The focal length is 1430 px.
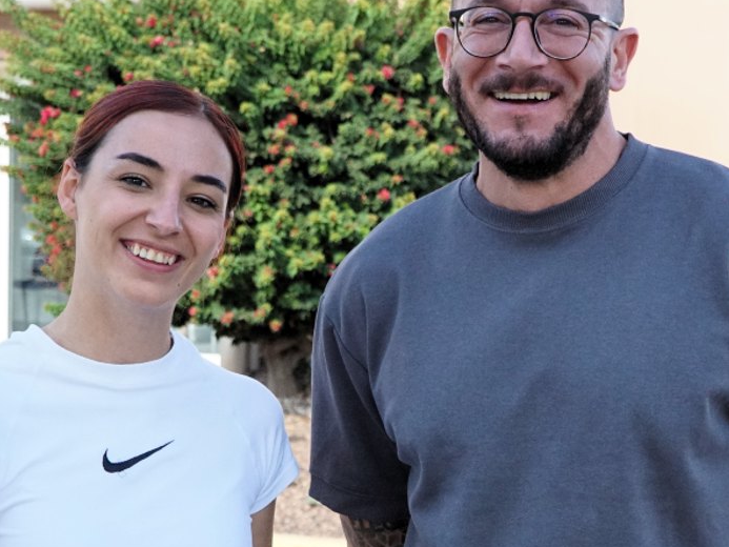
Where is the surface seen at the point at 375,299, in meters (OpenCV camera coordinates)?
(0.02, 0.04, 2.32)

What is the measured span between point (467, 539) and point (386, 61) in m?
6.51

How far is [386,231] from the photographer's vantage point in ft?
7.79

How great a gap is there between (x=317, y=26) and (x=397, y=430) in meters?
6.29

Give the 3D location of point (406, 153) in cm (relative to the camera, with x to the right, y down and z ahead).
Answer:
(24, -69, 822)

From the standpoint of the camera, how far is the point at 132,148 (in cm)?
224

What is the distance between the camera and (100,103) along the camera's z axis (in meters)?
2.30

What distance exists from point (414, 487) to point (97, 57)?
6.63 m

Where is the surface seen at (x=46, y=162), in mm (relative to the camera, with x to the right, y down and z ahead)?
(-1954, -683, 8769)

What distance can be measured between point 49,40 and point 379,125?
2301 mm

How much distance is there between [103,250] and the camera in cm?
222

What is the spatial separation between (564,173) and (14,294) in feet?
41.1

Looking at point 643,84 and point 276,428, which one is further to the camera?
point 643,84

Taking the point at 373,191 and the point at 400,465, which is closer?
the point at 400,465

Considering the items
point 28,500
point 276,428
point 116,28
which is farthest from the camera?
point 116,28

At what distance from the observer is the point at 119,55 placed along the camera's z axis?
8.39 meters

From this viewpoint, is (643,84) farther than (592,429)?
Yes

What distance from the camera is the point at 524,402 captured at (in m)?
2.10

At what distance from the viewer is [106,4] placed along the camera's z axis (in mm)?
8721

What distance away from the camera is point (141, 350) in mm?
2240

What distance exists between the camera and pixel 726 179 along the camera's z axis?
2.19m

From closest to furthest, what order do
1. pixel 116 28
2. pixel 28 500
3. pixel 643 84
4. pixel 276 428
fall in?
pixel 28 500 < pixel 276 428 < pixel 116 28 < pixel 643 84

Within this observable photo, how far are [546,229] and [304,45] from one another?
6089mm
